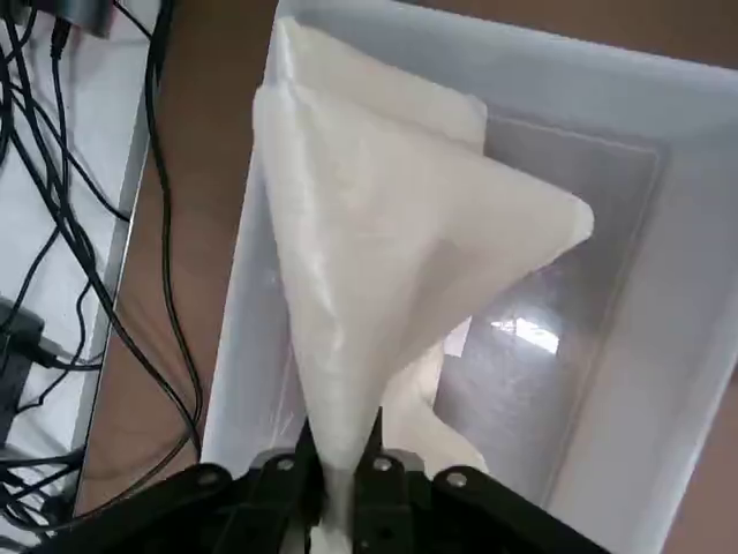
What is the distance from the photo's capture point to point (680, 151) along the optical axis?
0.265m

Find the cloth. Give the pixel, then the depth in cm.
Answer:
[381, 264], 12.8 cm

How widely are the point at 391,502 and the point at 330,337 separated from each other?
45 mm

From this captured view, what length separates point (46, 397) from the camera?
14.25 inches

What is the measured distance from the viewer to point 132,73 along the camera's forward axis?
1.022 ft

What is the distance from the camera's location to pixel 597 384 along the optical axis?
0.305 m

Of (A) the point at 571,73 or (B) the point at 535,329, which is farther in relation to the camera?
(B) the point at 535,329

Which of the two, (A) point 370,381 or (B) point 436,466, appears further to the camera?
(B) point 436,466

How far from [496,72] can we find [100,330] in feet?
1.098

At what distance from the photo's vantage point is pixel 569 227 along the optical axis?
0.517 ft

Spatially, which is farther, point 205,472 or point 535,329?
point 535,329

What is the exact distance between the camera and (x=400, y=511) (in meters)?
0.083

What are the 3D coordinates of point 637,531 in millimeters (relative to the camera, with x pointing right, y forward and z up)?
(142, 237, -133)

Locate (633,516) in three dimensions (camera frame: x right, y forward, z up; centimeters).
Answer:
(14.4, 24.2, -12.7)

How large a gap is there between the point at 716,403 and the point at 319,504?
195 millimetres

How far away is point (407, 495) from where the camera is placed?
0.095 m

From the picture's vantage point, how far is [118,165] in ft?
1.064

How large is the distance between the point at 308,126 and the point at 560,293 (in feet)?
0.793

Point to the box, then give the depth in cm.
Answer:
(679, 264), 25.1 cm
